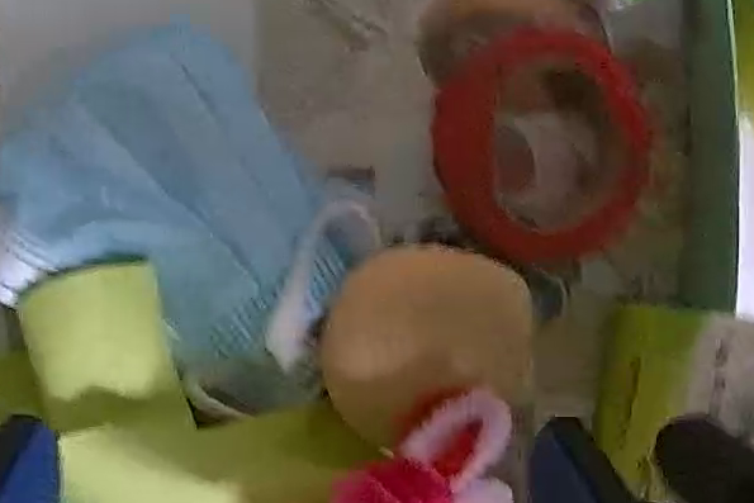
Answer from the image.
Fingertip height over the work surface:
58 millimetres.
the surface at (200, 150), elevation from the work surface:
17 millimetres.
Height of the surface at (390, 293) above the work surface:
20 millimetres.
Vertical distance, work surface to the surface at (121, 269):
22 millimetres.
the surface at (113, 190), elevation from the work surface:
20 millimetres.
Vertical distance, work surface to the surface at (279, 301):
23 millimetres.
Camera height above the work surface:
189 millimetres.
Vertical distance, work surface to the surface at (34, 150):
18 millimetres.
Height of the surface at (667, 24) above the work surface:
0 millimetres.
